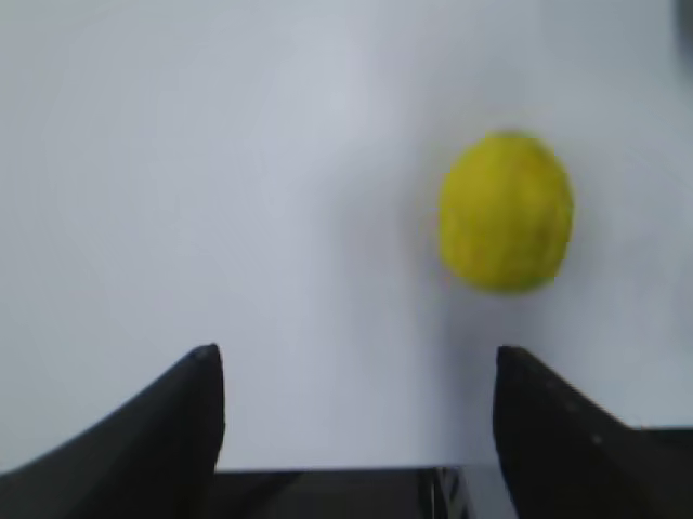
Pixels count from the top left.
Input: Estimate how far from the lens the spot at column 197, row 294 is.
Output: From where the picture was taken, the spot at column 197, row 294 is about 323 millimetres away.
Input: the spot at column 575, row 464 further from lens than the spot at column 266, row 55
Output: no
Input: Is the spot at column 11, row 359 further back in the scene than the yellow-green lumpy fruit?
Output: yes
